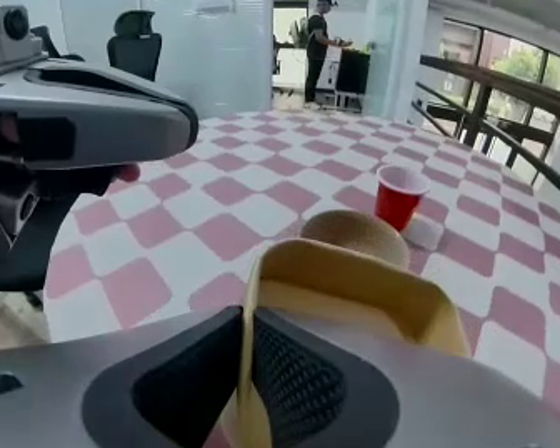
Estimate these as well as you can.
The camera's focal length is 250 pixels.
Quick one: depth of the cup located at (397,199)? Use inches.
12.2 inches
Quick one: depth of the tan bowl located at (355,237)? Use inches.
12.3 inches
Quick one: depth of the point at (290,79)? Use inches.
165.6 inches
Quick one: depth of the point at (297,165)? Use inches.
19.9 inches
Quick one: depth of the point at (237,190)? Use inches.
16.7 inches
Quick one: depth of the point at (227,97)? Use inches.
73.2 inches
